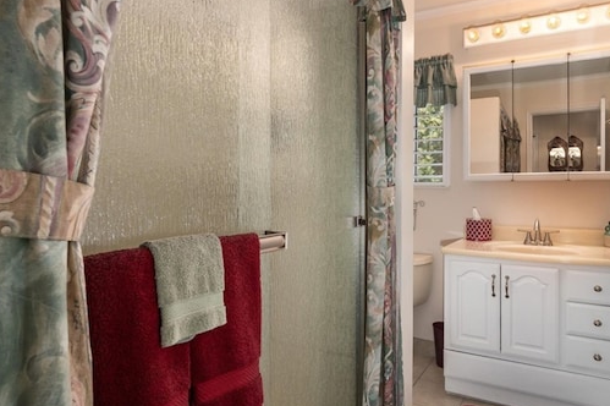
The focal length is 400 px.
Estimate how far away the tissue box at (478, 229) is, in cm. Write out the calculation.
Edge pixels: (464, 229), (492, 229)
Real size ≈ 18.3 cm
Size in the image = 492 - 464 = 28 px
Distance = focal length · real size / size in the image = 400 · 18.3 / 28 = 261.4 cm
